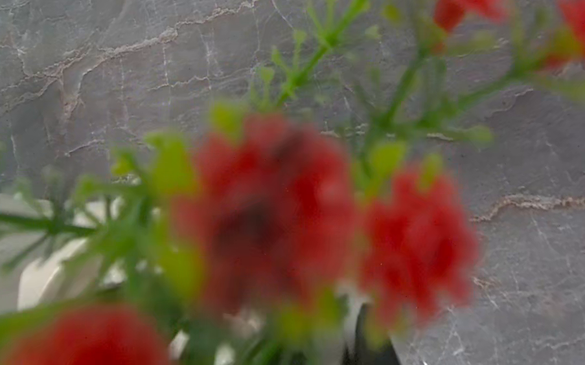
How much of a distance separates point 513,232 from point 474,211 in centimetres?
1.4

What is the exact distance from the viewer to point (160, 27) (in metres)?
0.204

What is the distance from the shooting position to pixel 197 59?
195mm

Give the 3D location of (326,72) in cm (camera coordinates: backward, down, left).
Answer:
(-17.1, -4.2, -1.4)

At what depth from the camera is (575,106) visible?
13.7 centimetres

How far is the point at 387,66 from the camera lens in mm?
162

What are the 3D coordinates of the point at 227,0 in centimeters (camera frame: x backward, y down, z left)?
(-19.0, -7.7, 2.9)

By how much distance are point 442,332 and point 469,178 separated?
5.0 centimetres

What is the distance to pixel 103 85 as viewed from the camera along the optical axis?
216mm

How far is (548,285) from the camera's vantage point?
0.142 metres

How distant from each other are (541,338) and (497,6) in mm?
104

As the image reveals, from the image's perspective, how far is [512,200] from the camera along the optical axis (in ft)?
0.476

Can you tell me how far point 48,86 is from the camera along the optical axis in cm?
23.0

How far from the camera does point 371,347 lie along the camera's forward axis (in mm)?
85

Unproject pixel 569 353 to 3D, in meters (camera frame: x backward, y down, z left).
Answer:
(-0.140, 0.049, -0.087)
